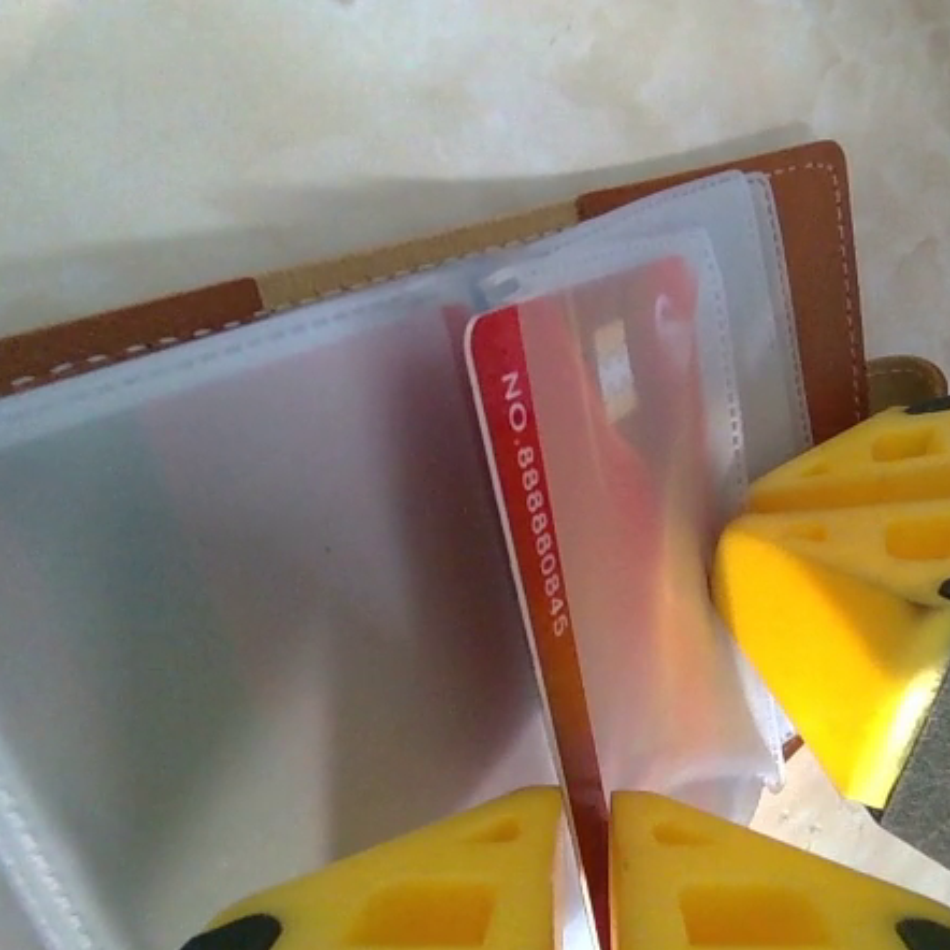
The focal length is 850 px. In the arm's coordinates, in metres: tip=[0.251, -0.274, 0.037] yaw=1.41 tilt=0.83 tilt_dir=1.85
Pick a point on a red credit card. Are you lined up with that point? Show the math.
Red credit card: pixel (596, 428)
Going straight down, the gripper lands at: (480, 776)
Gap right in the picture ≈ 0.008 m
Gap up in the picture ≈ 0.044 m
Picture right, in the arm's axes = (cos(yaw), sin(yaw)) = (cos(1.41), sin(1.41)) = (0.160, 0.987)
Picture up, in the arm's axes = (-sin(yaw), cos(yaw)) = (-0.987, 0.160)
Move = gap right * picture right + gap up * picture up = 0.008 * (0.160, 0.987) + 0.044 * (-0.987, 0.160) = (-0.042, 0.015) m
Target = tip + move = (0.251, -0.274) + (-0.042, 0.015) = (0.209, -0.259) m
Distance to move = sqrt((-0.042)^2 + 0.015^2) = 0.045 m
Lined up (within 0.02 m)? 0.045 >= 0.02, so no
